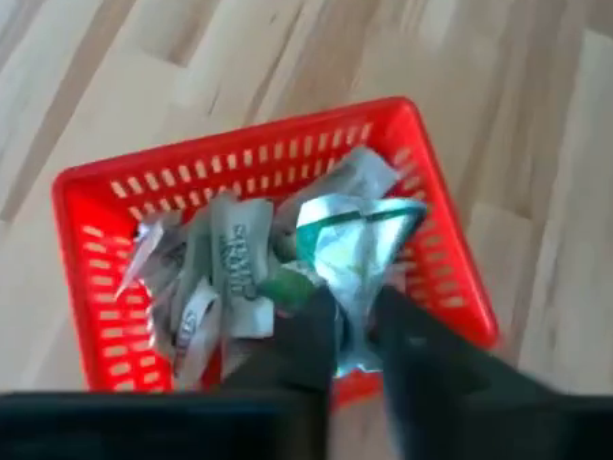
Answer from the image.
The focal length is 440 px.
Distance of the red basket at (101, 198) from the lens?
roughly 18.3cm

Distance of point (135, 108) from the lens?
roughly 23.9cm

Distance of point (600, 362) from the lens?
roughly 23.0cm

